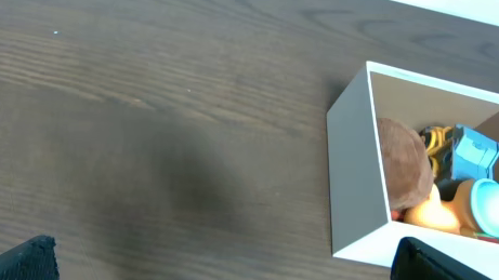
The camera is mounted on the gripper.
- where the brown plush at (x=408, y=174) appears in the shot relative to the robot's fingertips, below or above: above
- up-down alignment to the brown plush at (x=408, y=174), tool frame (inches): down by 4.5
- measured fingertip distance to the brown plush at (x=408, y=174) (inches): 12.0
